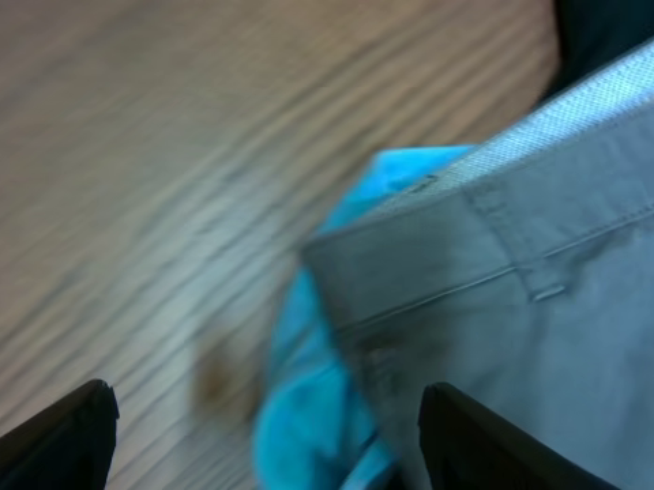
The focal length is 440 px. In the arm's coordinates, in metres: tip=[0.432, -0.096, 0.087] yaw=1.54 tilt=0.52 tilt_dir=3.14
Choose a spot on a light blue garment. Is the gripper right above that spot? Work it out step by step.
Light blue garment: at (318, 449)
Spot straight below the gripper: (271, 347)
Offset right in the picture ≈ 0.019 m
Offset up in the picture ≈ -0.037 m
Picture right, in the arm's axes = (cos(yaw), sin(yaw)) = (cos(1.54), sin(1.54)) = (0.031, 1.000)
Picture up, in the arm's axes = (-sin(yaw), cos(yaw)) = (-1.000, 0.031)
Move = offset right × picture right + offset up × picture up = 0.019 × (0.031, 1.000) + (-0.037) × (-1.000, 0.031) = (0.038, 0.018) m
Target = tip + move = (0.432, -0.096) + (0.038, 0.018) = (0.470, -0.078) m
Length of the move = √(0.038² + 0.018²) = 0.042 m
Lined up (within 0.02 m)? 0.042 ≥ 0.02, so no
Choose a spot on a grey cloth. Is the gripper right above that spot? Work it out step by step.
Grey cloth: at (514, 290)
Spot straight below the gripper: (271, 347)
Offset right in the picture ≈ 0.090 m
Offset up in the picture ≈ 0.025 m
Picture right, in the arm's axes = (cos(yaw), sin(yaw)) = (cos(1.54), sin(1.54)) = (0.031, 1.000)
Picture up, in the arm's axes = (-sin(yaw), cos(yaw)) = (-1.000, 0.031)
Move = offset right × picture right + offset up × picture up = 0.090 × (0.031, 1.000) + 0.025 × (-1.000, 0.031) = (-0.022, 0.091) m
Target = tip + move = (0.432, -0.096) + (-0.022, 0.091) = (0.410, -0.005) m
Length of the move = √((-0.022)² + 0.091²) = 0.094 m
Lined up (within 0.02 m)? 0.094 ≥ 0.02, so no
